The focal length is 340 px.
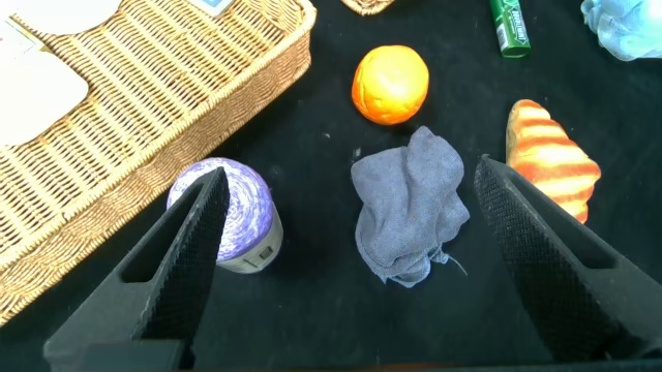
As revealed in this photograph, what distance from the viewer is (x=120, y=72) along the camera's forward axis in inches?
13.13

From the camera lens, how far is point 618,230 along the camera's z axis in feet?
1.093

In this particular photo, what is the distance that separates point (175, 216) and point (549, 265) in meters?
0.098

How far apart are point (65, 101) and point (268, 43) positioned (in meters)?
0.203

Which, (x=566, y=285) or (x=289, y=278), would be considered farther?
(x=289, y=278)

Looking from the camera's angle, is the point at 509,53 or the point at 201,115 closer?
the point at 201,115

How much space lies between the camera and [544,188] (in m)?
0.300

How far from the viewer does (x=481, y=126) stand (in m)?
0.356

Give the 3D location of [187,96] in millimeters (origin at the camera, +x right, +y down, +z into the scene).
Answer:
(-136, -88, 331)

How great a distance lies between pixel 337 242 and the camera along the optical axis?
11.92 inches

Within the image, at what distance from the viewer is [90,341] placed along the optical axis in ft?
0.205

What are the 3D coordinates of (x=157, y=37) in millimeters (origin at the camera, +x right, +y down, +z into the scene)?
(-175, -155, 348)

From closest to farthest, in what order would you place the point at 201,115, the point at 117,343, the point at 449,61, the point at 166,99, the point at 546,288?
the point at 117,343
the point at 546,288
the point at 201,115
the point at 166,99
the point at 449,61

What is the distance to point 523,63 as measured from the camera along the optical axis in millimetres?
389

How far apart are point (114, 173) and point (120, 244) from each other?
8.0cm

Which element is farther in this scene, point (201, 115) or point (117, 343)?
point (201, 115)

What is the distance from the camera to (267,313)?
0.280 m

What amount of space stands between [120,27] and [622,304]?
437 millimetres

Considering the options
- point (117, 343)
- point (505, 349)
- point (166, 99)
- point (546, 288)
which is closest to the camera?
point (117, 343)

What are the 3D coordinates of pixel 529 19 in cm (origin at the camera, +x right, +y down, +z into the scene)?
(25.5, -20.7, 41.2)

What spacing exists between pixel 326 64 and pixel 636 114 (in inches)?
14.23

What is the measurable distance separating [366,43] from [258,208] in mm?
264

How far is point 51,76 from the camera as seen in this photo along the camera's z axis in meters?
0.316
